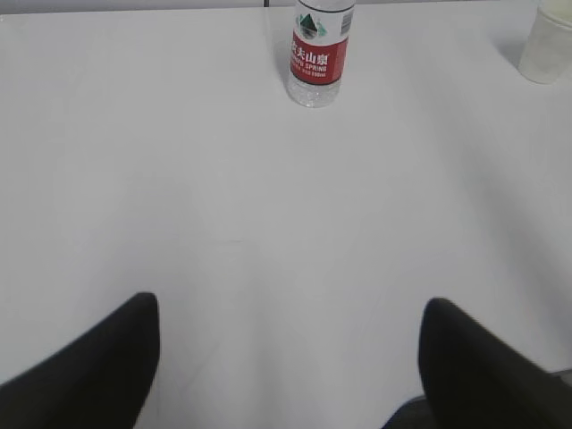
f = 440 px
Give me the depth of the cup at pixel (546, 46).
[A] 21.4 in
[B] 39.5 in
[A]

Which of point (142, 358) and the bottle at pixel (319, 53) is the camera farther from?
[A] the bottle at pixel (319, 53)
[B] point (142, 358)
[A]

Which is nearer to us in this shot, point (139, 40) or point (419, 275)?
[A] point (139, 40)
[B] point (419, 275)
[B]

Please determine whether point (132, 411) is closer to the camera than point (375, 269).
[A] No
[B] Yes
[B]

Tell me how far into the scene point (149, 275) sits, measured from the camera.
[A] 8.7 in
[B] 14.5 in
[B]

